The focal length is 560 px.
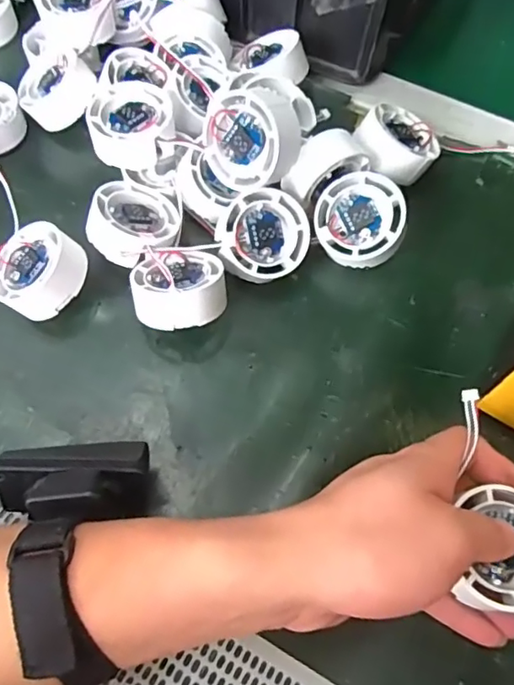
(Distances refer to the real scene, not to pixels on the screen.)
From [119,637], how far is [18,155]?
0.350 metres

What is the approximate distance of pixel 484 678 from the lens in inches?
10.65

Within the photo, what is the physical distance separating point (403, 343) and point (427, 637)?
0.156 metres

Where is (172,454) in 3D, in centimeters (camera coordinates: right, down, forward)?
(-4.7, 6.2, 31.1)

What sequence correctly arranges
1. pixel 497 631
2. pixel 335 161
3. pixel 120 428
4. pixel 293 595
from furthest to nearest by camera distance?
pixel 335 161 > pixel 120 428 > pixel 497 631 > pixel 293 595

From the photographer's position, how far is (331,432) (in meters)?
0.311

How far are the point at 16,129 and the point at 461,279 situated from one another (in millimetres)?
330

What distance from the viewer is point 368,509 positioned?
21.9 centimetres

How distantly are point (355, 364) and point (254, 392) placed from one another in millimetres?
61

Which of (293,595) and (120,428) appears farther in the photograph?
(120,428)

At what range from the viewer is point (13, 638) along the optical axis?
0.206 metres

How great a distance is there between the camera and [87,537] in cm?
22.6

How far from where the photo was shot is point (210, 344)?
34.8cm

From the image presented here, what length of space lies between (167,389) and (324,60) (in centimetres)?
28.6

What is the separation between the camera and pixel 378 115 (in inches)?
14.97

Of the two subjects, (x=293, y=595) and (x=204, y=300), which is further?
(x=204, y=300)

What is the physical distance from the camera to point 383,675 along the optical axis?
0.877 feet

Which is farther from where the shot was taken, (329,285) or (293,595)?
(329,285)

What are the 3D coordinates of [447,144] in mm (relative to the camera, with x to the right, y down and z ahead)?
(136, -143, 421)

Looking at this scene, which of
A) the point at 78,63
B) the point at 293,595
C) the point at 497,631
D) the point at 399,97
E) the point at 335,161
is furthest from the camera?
the point at 399,97

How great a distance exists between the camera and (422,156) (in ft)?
1.243

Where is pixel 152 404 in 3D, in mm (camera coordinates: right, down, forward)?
(-61, 36, 327)

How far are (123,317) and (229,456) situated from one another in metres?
0.111
